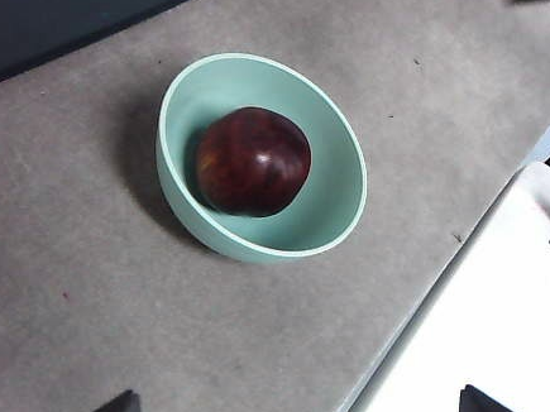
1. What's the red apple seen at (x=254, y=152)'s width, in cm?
Roughly 6.1 cm.
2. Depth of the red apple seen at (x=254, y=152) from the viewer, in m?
Depth: 0.293 m.
